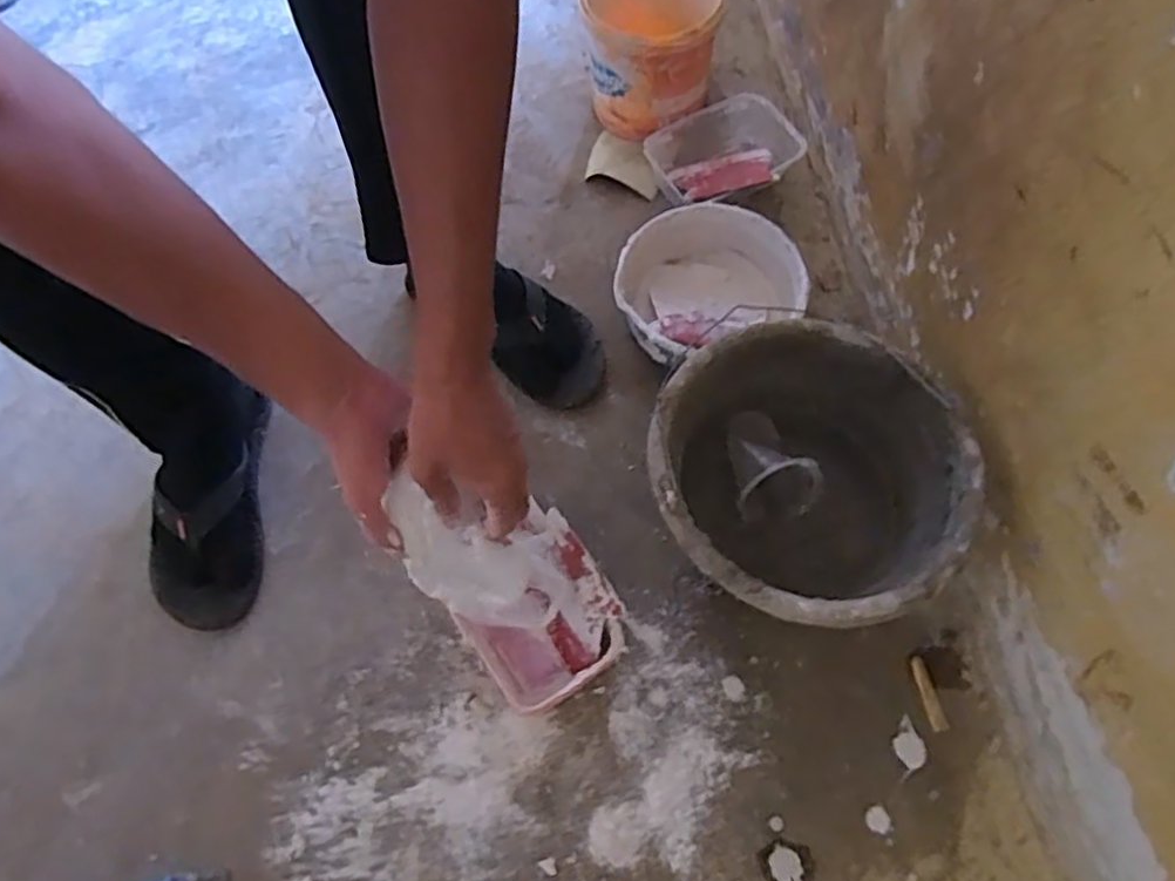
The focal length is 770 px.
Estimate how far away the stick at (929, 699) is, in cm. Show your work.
Edge pixels: (915, 655), (942, 733)
Actual size ~ 7.2 cm
Apparent size = sqrt((942 - 915)**2 + (733 - 655)**2) = 83 px
Depth = focal length * actual size / apparent size = 770 * 7.2 / 83 = 66.8 cm
